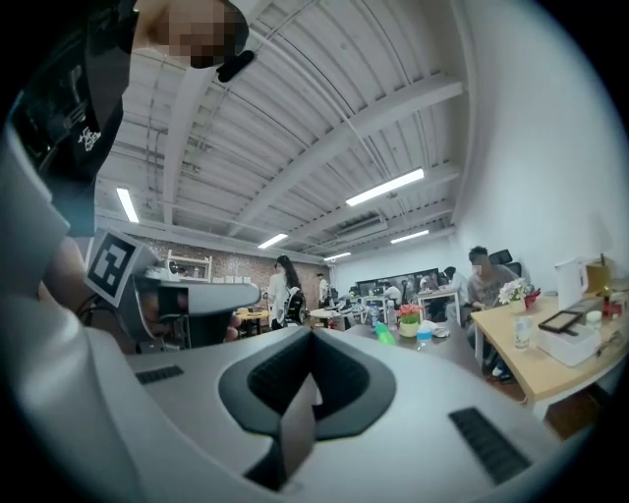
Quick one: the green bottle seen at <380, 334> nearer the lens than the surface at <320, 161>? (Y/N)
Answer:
Y
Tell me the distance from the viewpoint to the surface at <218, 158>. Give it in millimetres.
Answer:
It's 1852 mm away.
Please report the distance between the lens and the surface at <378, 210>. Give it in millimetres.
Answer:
The camera is 3906 mm from the surface at <378, 210>.
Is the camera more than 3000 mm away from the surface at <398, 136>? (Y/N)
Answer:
N
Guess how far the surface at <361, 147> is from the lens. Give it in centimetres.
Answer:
I'd estimate 195.7 cm.
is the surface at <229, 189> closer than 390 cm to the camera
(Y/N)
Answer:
Y
